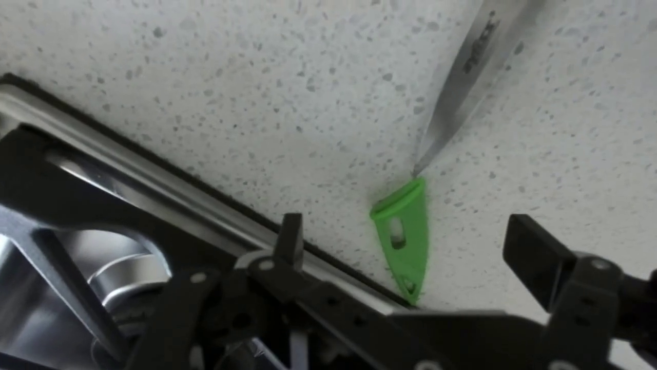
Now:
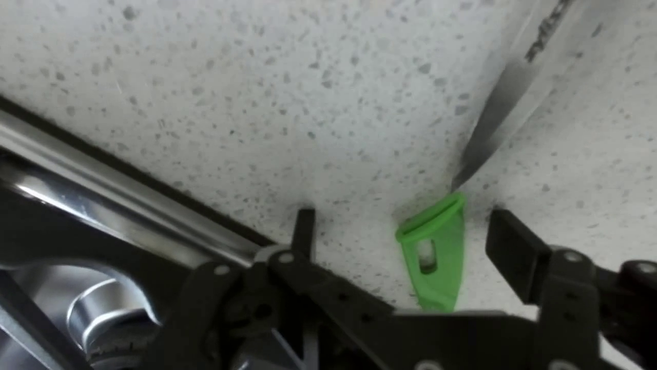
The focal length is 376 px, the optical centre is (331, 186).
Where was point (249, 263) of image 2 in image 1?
[248, 236]
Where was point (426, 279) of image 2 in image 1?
[397, 254]
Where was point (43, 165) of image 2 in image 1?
[84, 150]
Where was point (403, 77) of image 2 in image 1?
[371, 84]
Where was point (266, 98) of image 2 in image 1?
[263, 99]
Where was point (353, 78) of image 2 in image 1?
[332, 84]
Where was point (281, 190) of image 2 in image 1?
[275, 175]
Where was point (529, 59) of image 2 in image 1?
[467, 71]
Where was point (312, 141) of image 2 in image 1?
[300, 134]
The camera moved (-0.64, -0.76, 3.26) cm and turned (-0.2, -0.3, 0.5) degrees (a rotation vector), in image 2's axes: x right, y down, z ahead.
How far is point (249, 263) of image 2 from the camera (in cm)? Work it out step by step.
Same point in image 1: (248, 236)
Lens distortion: small
Without the rotation = (248, 236) rotated by (0.2, 0.3, -0.5) degrees = (251, 235)
Parallax in y = 235 - 263 = -28 px
Pixels from centre = 235 - 186 = 49 px
Depth = (focal length × move down - pixels from centre × move ahead) / parallax = (376 × (-0.76) - 49 × 3.26) / (-28) = (-285.76 - 159.74) / (-28) = -445.5 / (-28) = 15.9 cm
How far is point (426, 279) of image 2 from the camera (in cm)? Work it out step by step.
Same point in image 1: (397, 254)
Lens distortion: small
Without the rotation = (397, 254) rotated by (0.2, 0.3, -0.5) degrees = (400, 252)
Parallax in y = 252 - 279 = -27 px
Pixels from centre = 252 - 186 = 66 px
Depth = (focal length × move down - pixels from centre × move ahead) / parallax = (376 × (-0.76) - 66 × 3.26) / (-27) = (-285.76 - 215.16) / (-27) = -500.92 / (-27) = 18.6 cm
